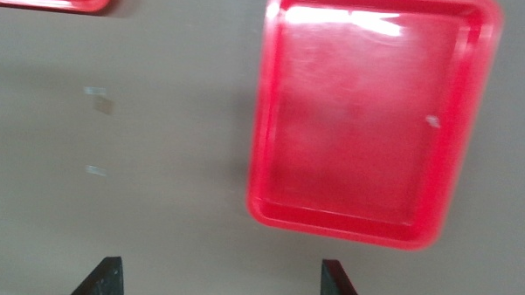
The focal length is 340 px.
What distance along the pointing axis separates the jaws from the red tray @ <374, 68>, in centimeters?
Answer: About 28.7 cm, forward only.
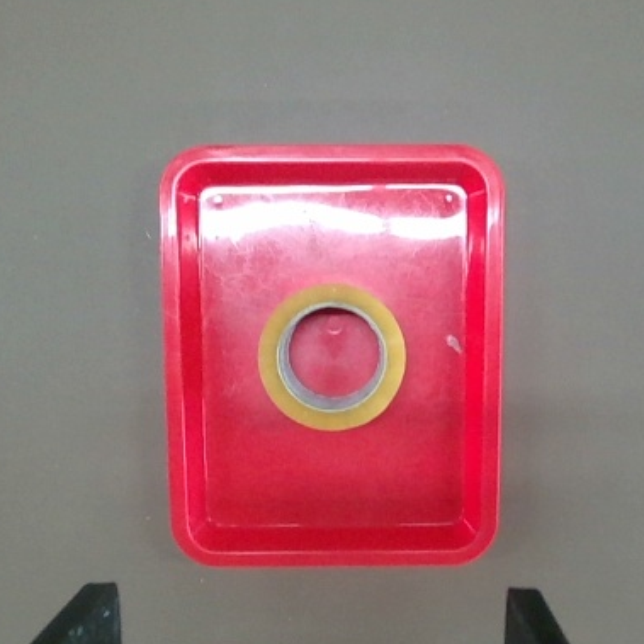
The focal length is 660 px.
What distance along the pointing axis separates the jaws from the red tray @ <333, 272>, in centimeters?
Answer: About 38.6 cm, forward only.
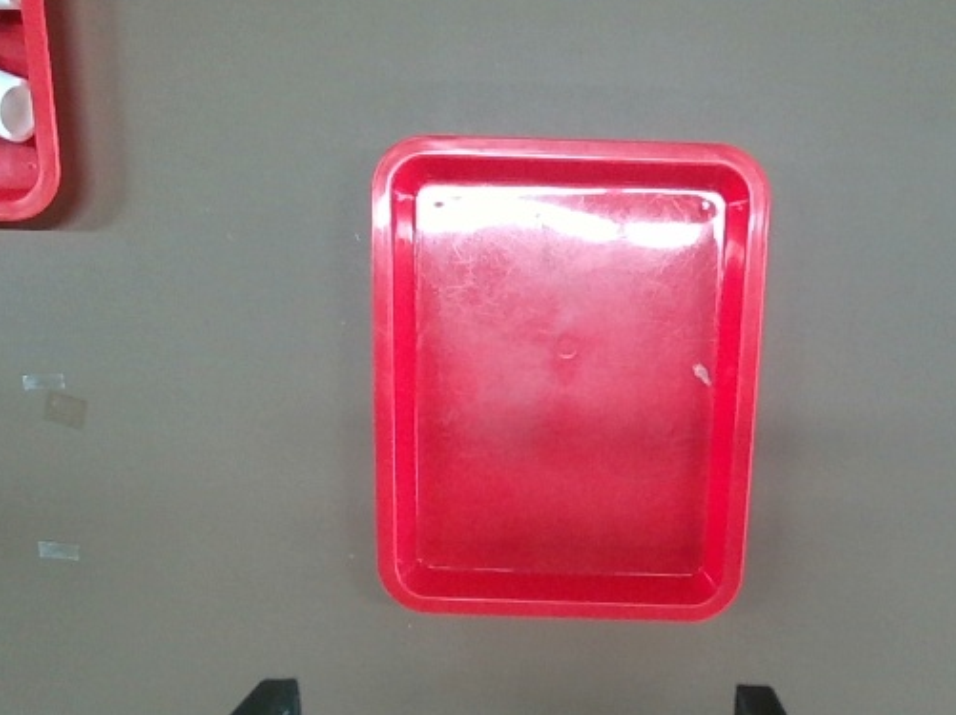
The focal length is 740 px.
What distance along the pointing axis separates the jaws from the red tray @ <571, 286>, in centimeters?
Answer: About 37.7 cm, forward only.
